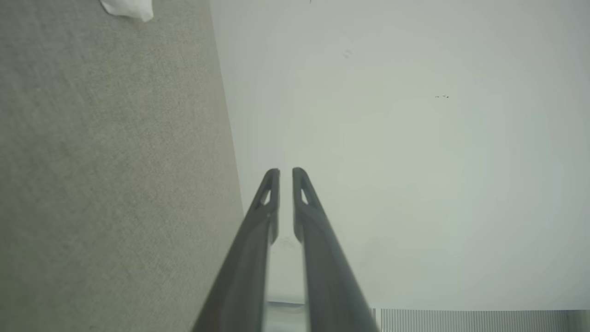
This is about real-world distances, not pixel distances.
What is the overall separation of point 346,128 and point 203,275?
1.601 ft

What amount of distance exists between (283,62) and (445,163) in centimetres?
55.8

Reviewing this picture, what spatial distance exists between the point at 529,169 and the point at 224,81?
913 millimetres

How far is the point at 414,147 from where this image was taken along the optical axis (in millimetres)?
648

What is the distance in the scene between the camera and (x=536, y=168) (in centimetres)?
62.5

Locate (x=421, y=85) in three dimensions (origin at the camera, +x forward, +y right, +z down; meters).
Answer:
(0.554, 0.322, -0.184)

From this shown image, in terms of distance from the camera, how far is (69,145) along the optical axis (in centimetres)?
12.3

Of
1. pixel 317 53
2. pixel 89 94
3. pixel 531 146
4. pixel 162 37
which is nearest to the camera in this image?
pixel 89 94

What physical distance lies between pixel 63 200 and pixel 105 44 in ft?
0.33

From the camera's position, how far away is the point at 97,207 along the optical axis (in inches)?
5.55

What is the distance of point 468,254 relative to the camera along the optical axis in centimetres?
81.1

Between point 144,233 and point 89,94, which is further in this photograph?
point 144,233

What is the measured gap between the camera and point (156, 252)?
7.90 inches

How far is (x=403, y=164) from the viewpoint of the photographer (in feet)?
2.23

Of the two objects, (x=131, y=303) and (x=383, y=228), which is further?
(x=383, y=228)

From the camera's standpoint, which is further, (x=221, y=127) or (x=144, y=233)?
(x=221, y=127)

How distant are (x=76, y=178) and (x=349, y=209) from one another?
2.475 ft

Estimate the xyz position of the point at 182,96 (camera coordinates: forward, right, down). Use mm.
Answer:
(238, -117, -66)

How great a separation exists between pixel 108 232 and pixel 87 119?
0.253ft

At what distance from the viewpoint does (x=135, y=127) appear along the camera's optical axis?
171 mm

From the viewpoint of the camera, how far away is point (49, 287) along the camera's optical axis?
4.50 inches

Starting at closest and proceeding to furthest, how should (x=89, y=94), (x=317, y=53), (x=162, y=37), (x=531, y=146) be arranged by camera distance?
(x=89, y=94), (x=162, y=37), (x=317, y=53), (x=531, y=146)

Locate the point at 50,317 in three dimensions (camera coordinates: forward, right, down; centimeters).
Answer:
(11.4, -13.4, 8.9)
